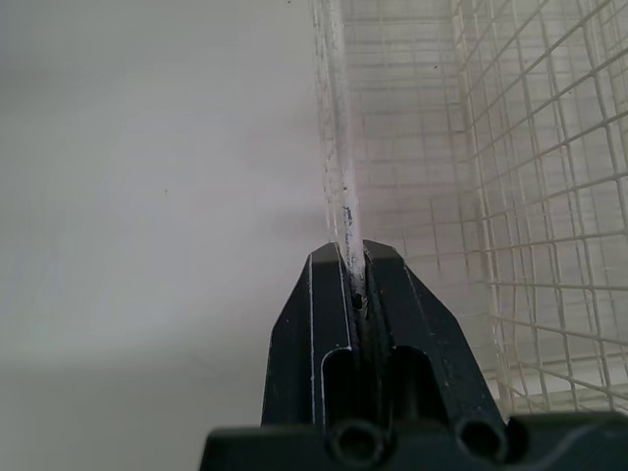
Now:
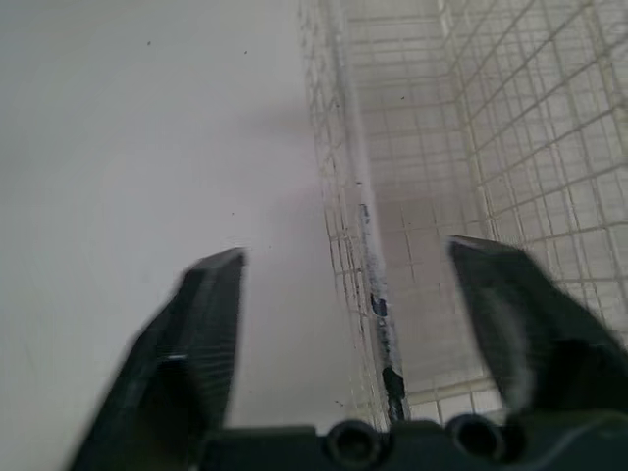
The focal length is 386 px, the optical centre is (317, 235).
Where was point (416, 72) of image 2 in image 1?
[425, 72]
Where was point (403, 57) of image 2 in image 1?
[413, 57]
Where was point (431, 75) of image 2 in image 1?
[439, 76]
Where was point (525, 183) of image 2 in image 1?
[522, 186]
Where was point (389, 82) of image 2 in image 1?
[397, 81]
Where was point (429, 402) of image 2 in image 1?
hidden
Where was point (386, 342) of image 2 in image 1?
on the gripper
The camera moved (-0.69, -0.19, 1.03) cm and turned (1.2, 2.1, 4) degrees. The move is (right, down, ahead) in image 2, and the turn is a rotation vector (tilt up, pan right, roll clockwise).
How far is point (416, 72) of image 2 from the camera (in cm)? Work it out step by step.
Match in image 1: (425, 72)
Lens distortion: small
Corrected for the turn = (425, 72) rotated by (-1.2, -2.1, -4) degrees = (398, 76)
Shift in x = 398 - 416 = -18 px
Pixels from centre = 398 - 317 = 81 px
Depth = (focal length · move right - pixels from centre · move ahead) / shift = (386 · (-0.69) - 81 · 1.03) / (-18) = (-266.34 - 83.43) / (-18) = -349.77 / (-18) = 19.4 cm
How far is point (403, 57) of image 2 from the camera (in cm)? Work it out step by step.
Match in image 1: (413, 57)
Lens distortion: small
Corrected for the turn = (413, 57) rotated by (-1.2, -2.1, -4) degrees = (385, 62)
Shift in x = 385 - 403 = -18 px
Pixels from centre = 385 - 317 = 68 px
Depth = (focal length · move right - pixels from centre · move ahead) / shift = (386 · (-0.69) - 68 · 1.03) / (-18) = (-266.34 - 70.04) / (-18) = -336.38 / (-18) = 18.7 cm
